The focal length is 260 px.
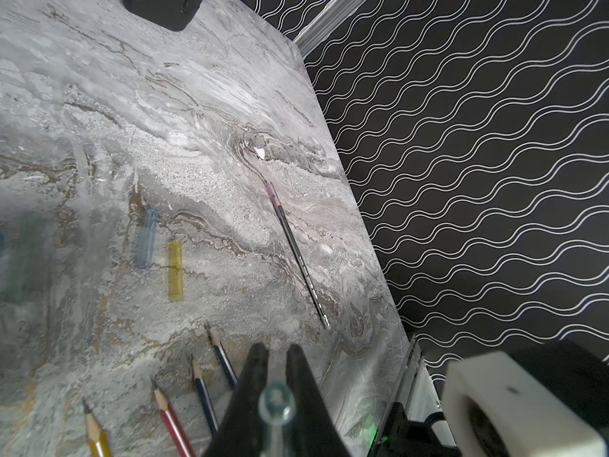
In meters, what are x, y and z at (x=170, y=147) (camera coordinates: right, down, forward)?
(-0.132, -0.075, 0.235)

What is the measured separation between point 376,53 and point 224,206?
1.758 feet

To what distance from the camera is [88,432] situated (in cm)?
13.6

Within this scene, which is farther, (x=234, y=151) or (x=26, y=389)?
(x=234, y=151)

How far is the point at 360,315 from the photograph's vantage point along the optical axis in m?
0.44

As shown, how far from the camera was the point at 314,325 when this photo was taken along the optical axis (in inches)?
13.12

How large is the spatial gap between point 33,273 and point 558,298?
0.67 meters

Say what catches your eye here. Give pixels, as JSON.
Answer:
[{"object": "clear protective cover", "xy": [276, 400]}]

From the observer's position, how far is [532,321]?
19.59 inches

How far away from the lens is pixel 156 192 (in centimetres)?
21.1

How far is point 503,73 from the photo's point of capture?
477 millimetres

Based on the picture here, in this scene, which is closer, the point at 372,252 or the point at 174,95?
the point at 174,95

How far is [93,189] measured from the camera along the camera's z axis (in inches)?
6.72

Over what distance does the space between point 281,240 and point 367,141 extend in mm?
395

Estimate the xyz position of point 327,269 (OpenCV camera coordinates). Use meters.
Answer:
(0.033, 0.057, 0.402)

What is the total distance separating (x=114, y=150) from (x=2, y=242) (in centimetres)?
9.4

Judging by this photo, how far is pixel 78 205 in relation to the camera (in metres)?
0.16

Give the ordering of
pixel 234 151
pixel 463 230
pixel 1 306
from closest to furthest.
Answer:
pixel 1 306 → pixel 234 151 → pixel 463 230
